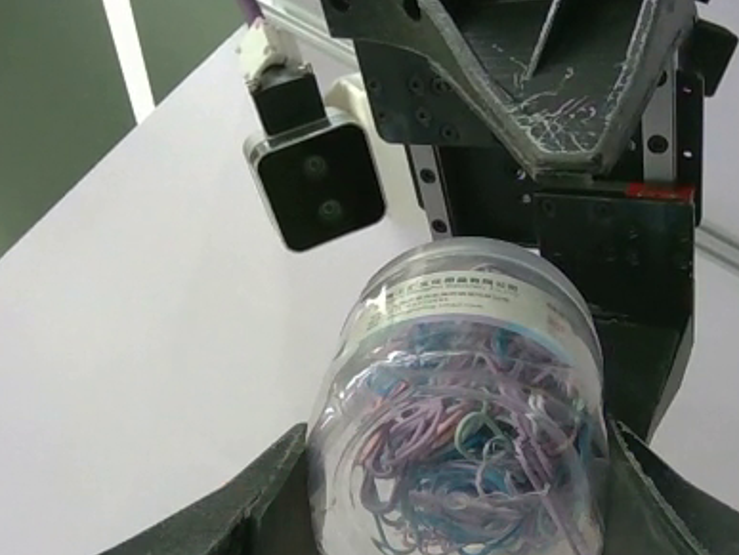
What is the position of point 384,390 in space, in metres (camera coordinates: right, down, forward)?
(0.003, 0.019, 0.124)

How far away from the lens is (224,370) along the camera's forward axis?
29.45 inches

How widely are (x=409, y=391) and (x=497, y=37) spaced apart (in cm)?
9.8

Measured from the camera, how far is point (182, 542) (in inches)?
3.48

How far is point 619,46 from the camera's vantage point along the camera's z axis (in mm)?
157

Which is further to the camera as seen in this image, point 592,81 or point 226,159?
point 226,159

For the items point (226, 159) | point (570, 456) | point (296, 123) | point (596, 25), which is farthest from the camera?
point (226, 159)

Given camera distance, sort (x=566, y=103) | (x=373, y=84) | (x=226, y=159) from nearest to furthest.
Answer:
(x=566, y=103) → (x=373, y=84) → (x=226, y=159)

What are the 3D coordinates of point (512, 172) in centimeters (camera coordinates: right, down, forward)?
(4.9, -3.5, 25.4)

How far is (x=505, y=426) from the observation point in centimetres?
11.8

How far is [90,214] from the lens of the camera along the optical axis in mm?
831

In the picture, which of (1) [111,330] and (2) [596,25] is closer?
(2) [596,25]

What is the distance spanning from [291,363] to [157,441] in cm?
14.3

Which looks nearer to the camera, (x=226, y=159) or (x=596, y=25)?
(x=596, y=25)

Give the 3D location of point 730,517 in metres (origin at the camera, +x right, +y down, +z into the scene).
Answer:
(0.046, 0.030, 0.087)

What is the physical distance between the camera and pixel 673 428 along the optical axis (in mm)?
746

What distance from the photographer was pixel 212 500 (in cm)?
10.4

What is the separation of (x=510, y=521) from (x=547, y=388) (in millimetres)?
23

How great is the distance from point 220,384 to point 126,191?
0.814ft

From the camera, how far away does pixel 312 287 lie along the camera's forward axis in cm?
80.3

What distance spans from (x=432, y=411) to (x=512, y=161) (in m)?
0.148

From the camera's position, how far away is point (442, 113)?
23.4 cm

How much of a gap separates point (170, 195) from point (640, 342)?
702 mm
